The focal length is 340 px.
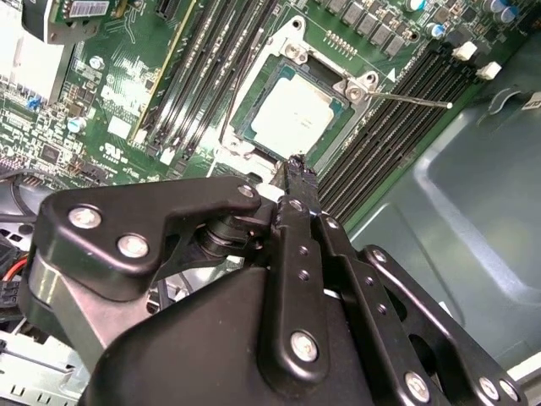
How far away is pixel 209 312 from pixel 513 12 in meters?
0.224

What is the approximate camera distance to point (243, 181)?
11.9 centimetres

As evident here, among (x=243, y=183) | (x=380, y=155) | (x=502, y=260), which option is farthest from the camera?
(x=380, y=155)

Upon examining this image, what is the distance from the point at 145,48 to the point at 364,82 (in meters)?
0.135

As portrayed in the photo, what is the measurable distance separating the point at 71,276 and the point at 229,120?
0.169m

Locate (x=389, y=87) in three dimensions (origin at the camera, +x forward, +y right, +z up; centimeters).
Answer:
(21.0, 7.6, 7.2)

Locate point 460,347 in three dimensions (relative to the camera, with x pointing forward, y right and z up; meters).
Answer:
(0.091, 0.053, -0.040)

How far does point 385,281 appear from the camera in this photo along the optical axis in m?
0.112

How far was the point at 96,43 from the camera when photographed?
199 millimetres

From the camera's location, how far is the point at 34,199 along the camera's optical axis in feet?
0.873

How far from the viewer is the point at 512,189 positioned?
16.3 cm

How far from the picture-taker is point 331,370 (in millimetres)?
69

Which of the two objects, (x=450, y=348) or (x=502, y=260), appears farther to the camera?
(x=502, y=260)

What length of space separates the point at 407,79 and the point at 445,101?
30 mm

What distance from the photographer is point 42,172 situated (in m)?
0.242

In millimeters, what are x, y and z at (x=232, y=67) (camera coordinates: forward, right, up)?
(203, -22, 82)

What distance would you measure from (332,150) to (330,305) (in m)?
0.156

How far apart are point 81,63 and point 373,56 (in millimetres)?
179

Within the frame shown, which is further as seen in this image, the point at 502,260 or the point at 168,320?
the point at 502,260

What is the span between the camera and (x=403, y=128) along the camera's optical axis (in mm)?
221

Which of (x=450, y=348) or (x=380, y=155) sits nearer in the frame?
(x=450, y=348)

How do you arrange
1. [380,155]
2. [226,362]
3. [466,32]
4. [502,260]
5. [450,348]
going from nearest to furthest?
[226,362], [450,348], [502,260], [466,32], [380,155]

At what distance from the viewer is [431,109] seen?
0.216 meters
